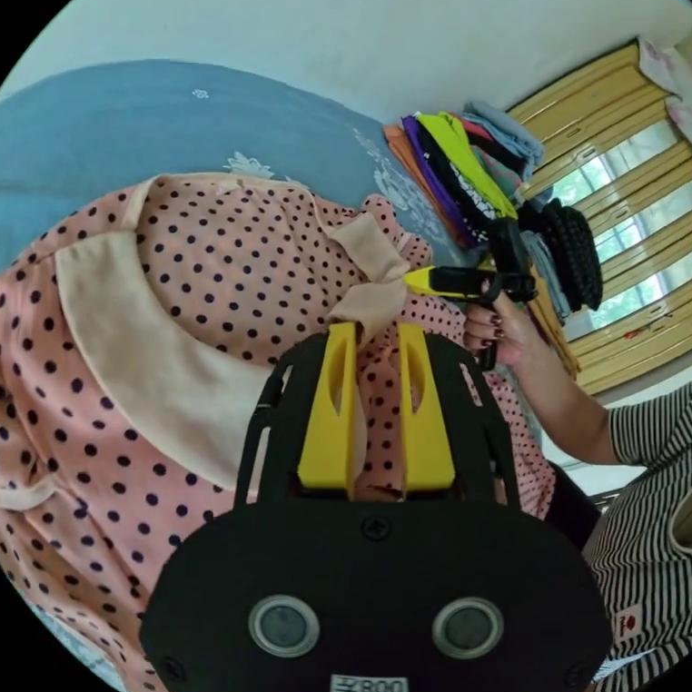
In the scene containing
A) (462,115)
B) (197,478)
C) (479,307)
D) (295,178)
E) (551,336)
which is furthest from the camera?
(462,115)

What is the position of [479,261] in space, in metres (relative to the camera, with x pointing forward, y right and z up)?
(0.781, 0.460, 0.297)

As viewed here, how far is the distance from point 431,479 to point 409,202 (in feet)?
2.215

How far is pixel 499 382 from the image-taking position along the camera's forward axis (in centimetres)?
43.9

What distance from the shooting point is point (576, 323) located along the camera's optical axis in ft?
4.589

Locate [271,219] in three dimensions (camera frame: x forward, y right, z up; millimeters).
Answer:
(273, -90, 146)

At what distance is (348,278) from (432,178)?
1.873 feet

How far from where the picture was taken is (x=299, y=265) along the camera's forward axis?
0.276 m

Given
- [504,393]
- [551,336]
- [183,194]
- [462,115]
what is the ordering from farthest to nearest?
1. [462,115]
2. [551,336]
3. [504,393]
4. [183,194]

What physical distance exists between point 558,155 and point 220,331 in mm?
1978

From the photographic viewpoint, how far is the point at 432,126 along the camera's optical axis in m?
0.557

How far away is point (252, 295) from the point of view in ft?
0.757

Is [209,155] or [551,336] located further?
[551,336]

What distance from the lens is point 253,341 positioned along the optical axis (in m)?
0.216

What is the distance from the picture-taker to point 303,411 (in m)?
0.083

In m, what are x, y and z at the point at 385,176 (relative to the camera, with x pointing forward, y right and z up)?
(0.555, 0.090, 0.428)

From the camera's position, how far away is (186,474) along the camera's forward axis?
0.474ft

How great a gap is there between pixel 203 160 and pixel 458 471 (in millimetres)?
372

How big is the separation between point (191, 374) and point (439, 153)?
81.4 cm

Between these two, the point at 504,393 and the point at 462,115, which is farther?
the point at 462,115

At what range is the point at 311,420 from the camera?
0.262ft

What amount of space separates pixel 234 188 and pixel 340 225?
14.4 centimetres

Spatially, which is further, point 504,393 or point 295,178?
point 504,393
